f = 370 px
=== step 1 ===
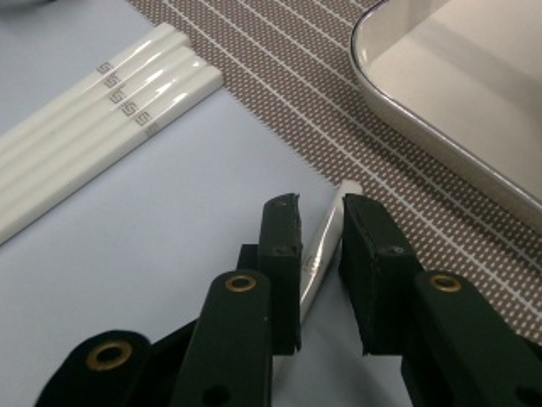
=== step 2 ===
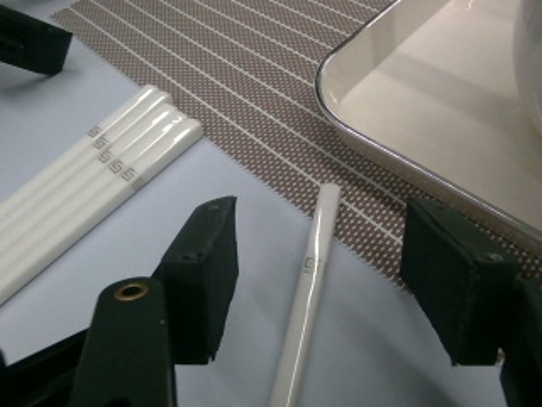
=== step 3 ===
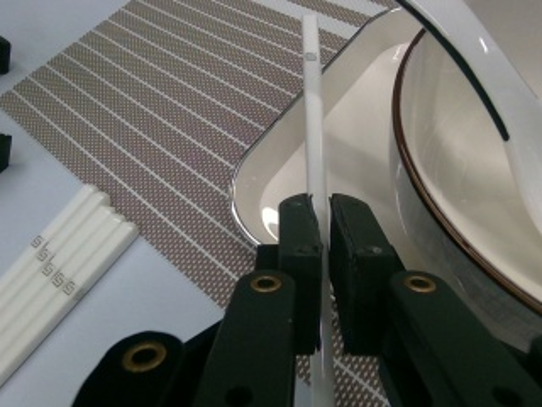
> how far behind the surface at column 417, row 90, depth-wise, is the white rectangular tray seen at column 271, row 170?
2.2 inches
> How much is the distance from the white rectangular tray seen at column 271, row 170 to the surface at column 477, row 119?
3.3 inches
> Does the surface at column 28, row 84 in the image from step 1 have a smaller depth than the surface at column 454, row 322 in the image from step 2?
No
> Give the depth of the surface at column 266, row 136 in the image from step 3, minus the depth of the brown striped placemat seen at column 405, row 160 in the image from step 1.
1.2 inches
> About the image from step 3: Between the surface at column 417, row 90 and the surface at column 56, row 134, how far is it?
7.5 inches
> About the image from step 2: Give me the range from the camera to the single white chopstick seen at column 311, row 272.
4.4 inches
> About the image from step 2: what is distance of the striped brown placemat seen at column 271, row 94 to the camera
6.4 inches
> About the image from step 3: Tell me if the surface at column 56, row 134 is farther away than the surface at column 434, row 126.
Yes
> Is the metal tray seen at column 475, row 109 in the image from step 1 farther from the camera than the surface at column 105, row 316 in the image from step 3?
No
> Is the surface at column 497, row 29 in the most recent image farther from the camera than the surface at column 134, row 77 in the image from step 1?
No
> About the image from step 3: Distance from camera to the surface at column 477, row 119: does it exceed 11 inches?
No
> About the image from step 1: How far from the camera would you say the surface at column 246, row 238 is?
4.6 inches
